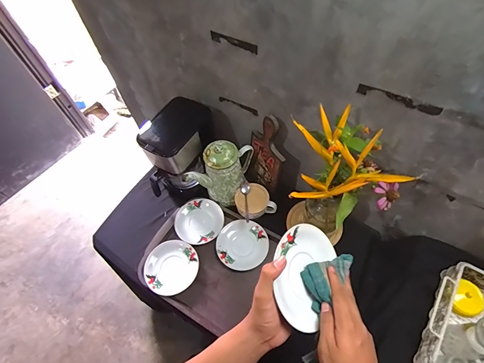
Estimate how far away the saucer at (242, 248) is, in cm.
78.0
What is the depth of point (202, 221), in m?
0.813
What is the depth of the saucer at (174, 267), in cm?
74.8
